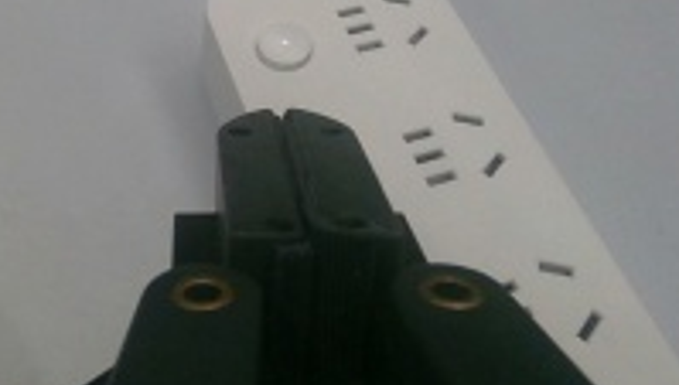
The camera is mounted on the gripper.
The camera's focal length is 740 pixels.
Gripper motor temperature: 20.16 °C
Now determine: point <581, 66> or point <274, 274>, which is farther from the camera? -> point <581, 66>
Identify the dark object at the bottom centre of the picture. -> It is a black gripper with two jaws, which appears to be the robot's own.
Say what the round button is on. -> on the white power strip
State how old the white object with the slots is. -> I can't tell its age from the photo.
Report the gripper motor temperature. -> The gripper motor temperature is 20.16 °C.
How much is the distance from the strip near <428, 158> to the round white button near <281, 42> (inches)? A rough figure will do. Just the number. -> 2
How far is the round white button near <281, 42> from where the picture was taken (inches)? A rough figure will do. Just the number. -> 8
